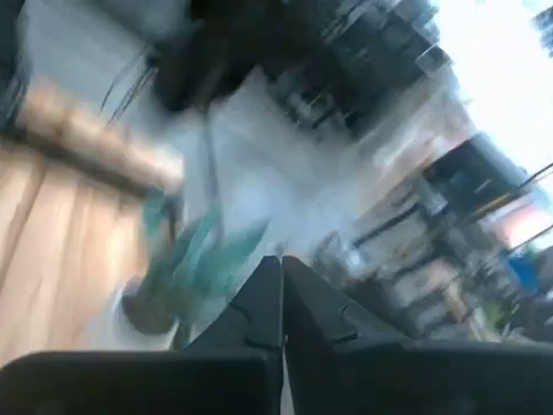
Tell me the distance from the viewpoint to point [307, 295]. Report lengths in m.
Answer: About 0.080 meters
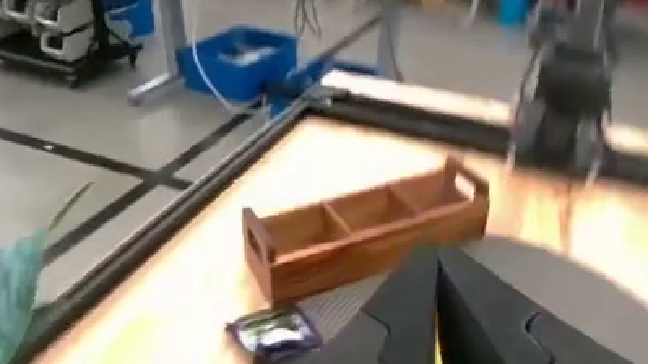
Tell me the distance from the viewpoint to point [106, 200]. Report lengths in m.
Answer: About 2.094 meters
